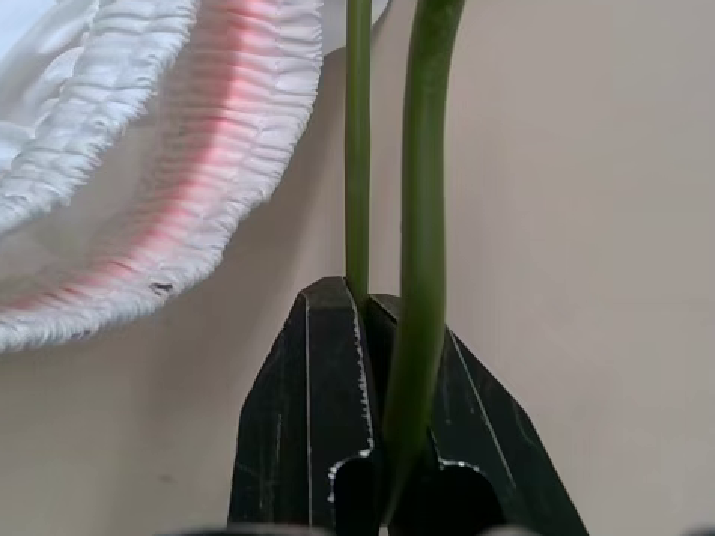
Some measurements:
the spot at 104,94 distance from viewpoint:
87 millimeters
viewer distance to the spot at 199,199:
101 millimeters
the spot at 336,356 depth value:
70 millimeters
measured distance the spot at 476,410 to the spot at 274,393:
22 millimeters
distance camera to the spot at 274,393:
67 millimeters
